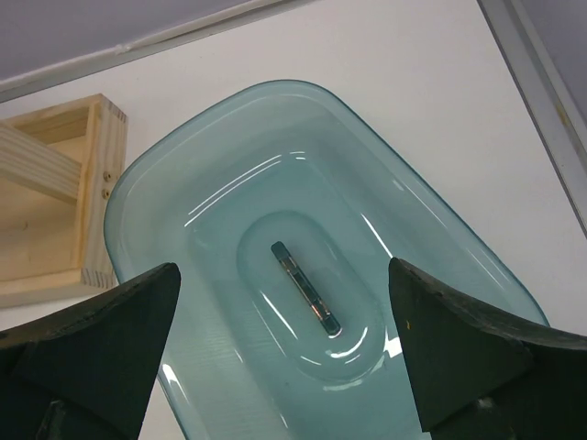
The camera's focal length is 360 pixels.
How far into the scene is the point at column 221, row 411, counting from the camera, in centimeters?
Estimated at 34 cm.
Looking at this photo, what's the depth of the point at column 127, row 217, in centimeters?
It's about 34 cm away.
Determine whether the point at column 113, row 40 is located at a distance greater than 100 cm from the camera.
No
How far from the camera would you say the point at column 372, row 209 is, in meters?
The point at column 372, row 209 sits about 0.35 m away.
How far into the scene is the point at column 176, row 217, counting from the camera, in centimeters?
Maybe 39 cm.
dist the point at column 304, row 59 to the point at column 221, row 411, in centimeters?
About 41 cm apart.
